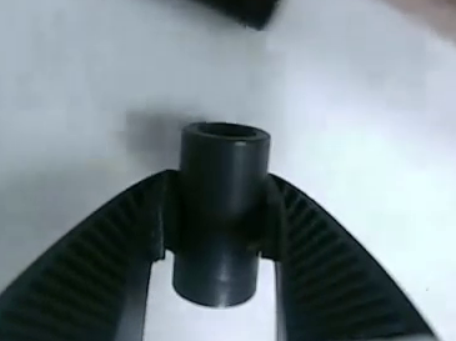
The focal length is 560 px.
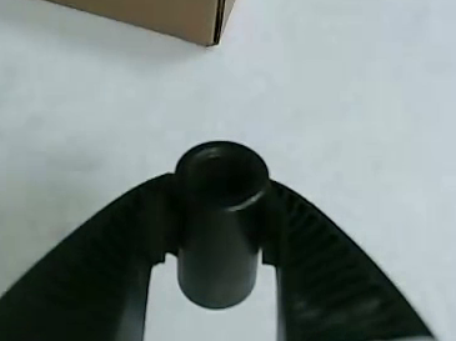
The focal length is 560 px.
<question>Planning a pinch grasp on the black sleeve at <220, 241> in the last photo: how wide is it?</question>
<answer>1.7 centimeters</answer>
